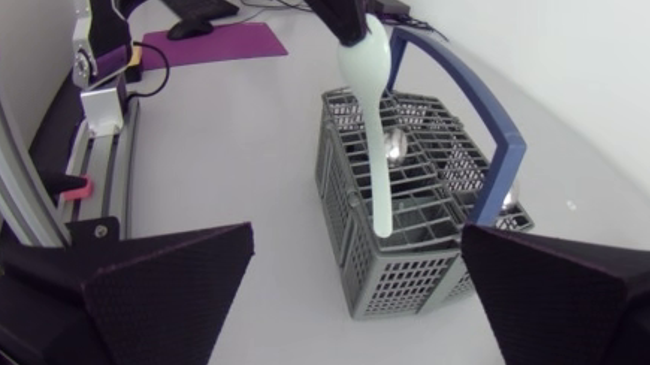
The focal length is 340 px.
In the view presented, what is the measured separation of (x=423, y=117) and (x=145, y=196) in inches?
13.80

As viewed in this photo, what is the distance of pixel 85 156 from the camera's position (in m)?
0.367

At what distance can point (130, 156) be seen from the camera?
404mm

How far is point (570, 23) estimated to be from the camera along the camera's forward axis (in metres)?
0.589

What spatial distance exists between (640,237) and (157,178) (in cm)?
77.5

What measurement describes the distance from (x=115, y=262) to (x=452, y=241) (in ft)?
0.723

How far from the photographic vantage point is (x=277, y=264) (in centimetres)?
34.5

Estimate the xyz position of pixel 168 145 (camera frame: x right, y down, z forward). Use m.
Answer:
(-0.230, -0.048, 0.458)

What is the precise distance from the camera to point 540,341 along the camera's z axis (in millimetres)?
57

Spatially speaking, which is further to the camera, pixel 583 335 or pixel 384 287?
pixel 384 287

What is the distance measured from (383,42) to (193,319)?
0.407 feet

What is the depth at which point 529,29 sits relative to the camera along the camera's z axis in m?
0.708

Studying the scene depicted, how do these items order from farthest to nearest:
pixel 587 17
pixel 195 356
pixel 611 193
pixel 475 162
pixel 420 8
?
pixel 420 8 → pixel 587 17 → pixel 611 193 → pixel 475 162 → pixel 195 356

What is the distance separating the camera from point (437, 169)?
27.7 cm

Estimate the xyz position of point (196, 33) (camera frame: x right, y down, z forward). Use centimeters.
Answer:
(-33.3, -36.1, 75.4)

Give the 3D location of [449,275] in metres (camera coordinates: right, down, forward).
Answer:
(0.097, 0.077, 0.252)

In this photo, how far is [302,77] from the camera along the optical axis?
0.656 meters

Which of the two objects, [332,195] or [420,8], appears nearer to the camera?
[332,195]

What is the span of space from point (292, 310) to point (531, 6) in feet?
2.914

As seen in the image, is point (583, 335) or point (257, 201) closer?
point (583, 335)

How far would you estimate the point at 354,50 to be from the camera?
5.30 inches

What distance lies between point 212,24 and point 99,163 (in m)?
0.574

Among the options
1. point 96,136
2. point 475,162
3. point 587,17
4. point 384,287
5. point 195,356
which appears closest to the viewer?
point 195,356
